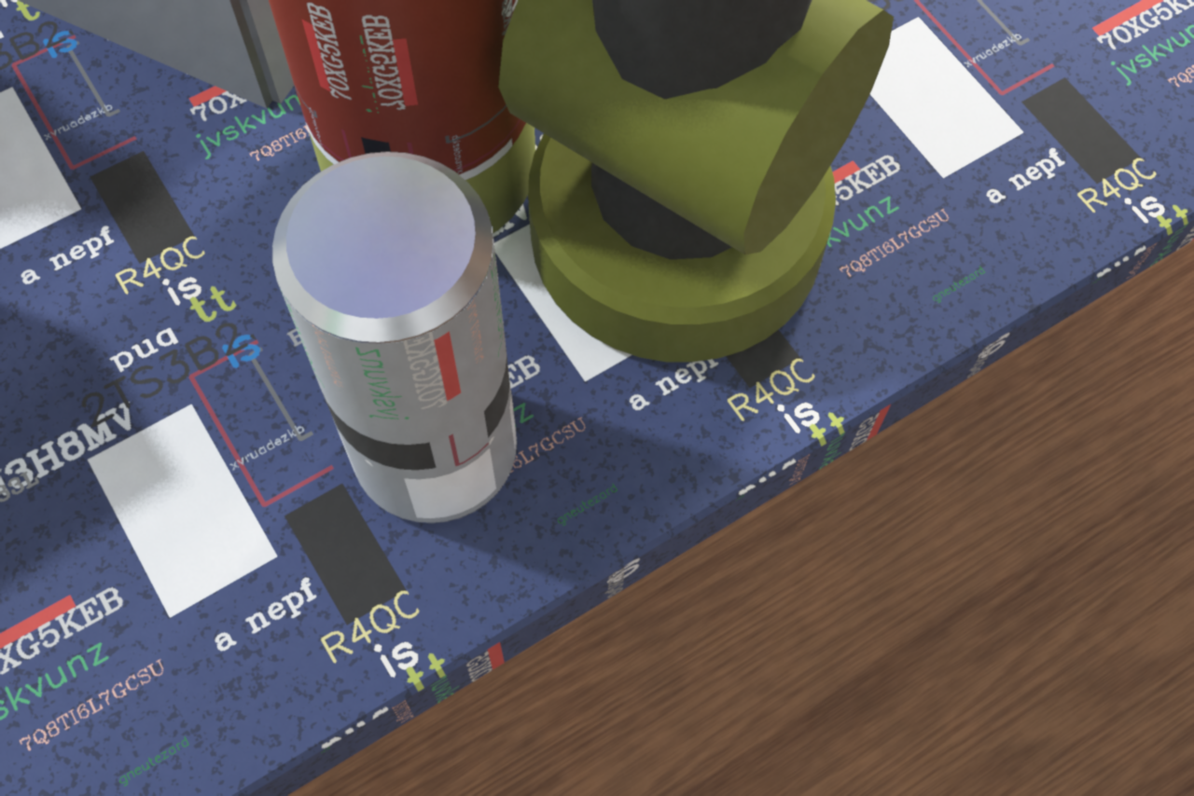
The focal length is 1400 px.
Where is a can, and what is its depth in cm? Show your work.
Position in the image: (403, 329)
Edges: (315, 373), (500, 299)
Apparent size = √((500 - 315)² + (373 - 299)²) = 199 px
Actual size ≈ 5.1 cm
Depth = focal length × actual size / apparent size = 1400 × 5.1 / 199 = 35.9 cm
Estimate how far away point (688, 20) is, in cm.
34.0
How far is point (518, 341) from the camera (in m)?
0.473
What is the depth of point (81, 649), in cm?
42.8
